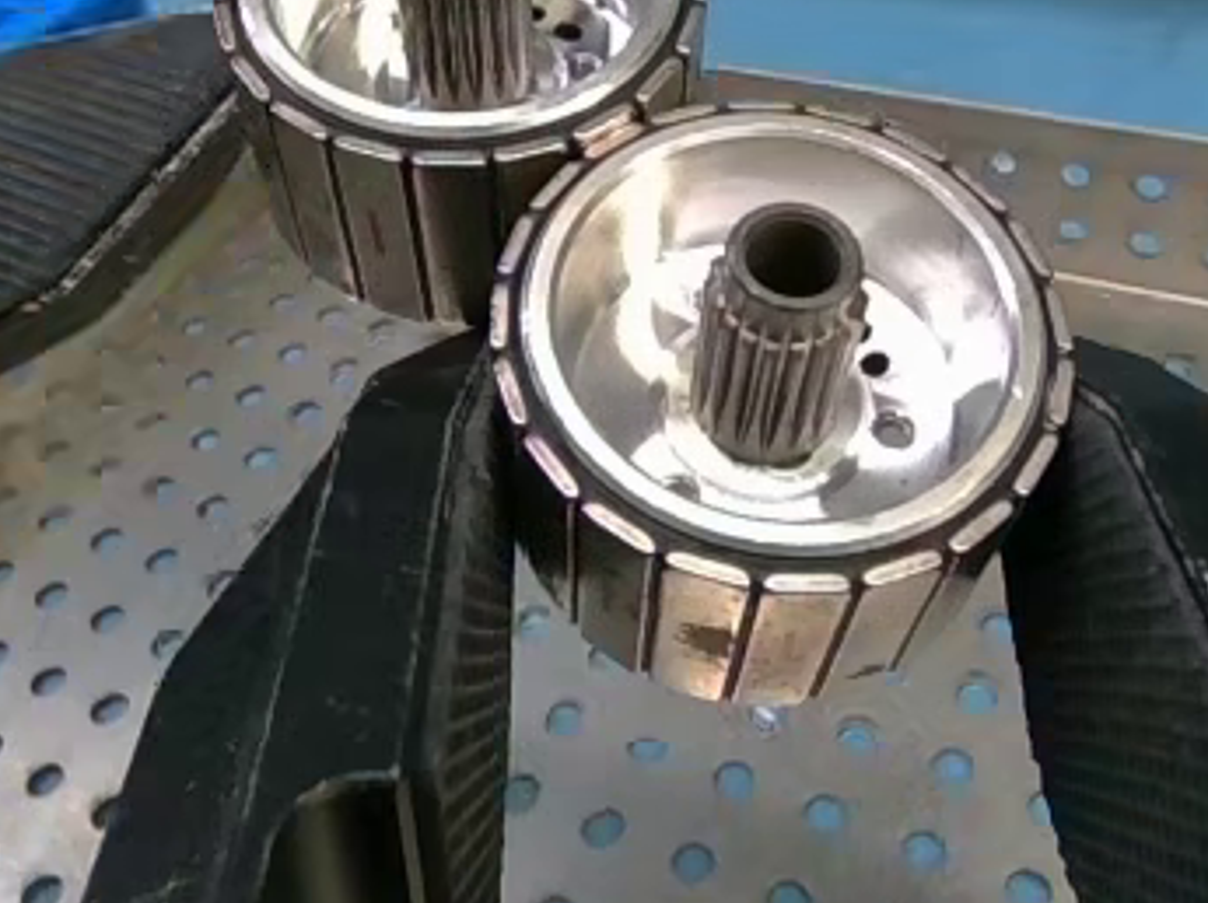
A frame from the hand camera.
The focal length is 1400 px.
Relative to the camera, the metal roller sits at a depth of 3 inches.
